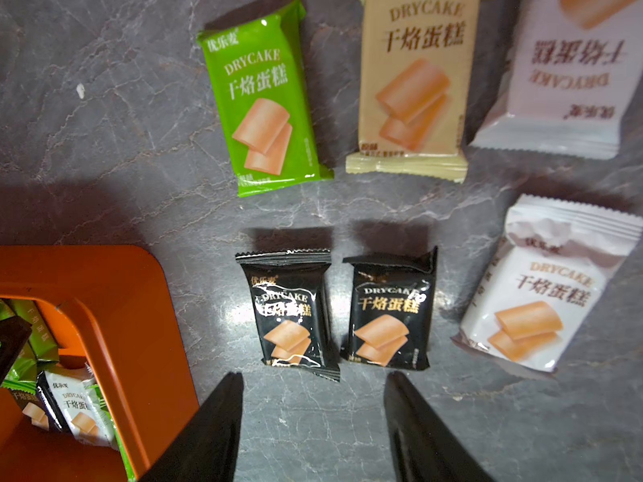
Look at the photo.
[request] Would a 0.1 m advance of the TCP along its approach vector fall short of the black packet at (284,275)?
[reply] No.
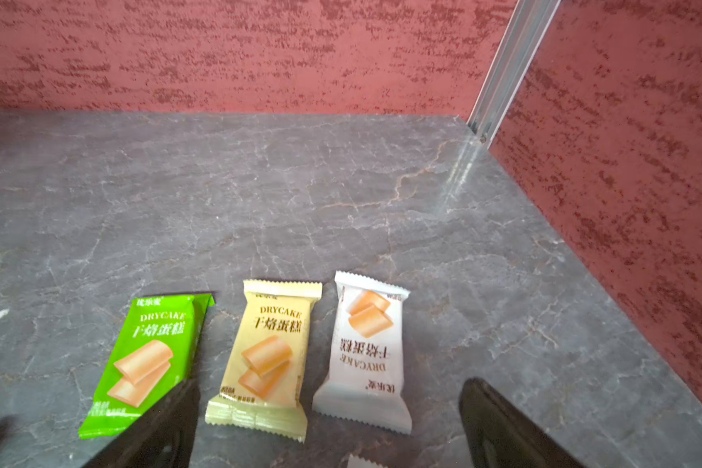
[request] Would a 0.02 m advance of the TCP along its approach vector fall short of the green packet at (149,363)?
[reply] Yes.
